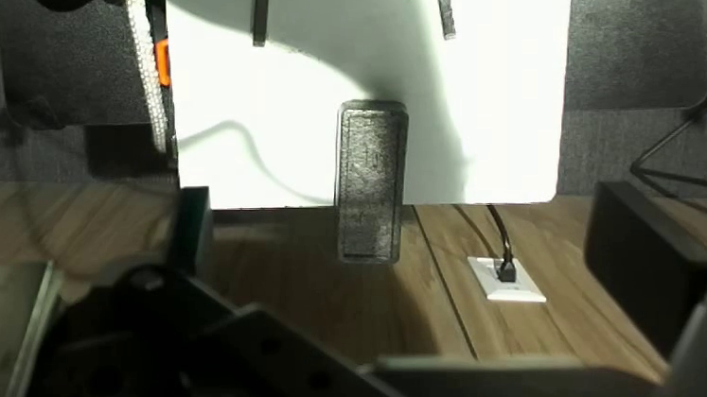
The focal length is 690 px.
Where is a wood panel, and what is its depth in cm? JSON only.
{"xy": [280, 260], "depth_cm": 118.0}
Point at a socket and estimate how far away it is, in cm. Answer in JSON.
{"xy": [523, 289], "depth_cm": 108.2}
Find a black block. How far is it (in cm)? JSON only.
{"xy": [372, 181], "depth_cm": 55.9}
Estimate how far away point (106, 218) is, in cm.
136.6
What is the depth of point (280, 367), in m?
0.086
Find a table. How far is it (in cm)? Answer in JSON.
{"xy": [242, 90], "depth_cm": 55.0}
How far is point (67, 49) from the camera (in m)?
0.605
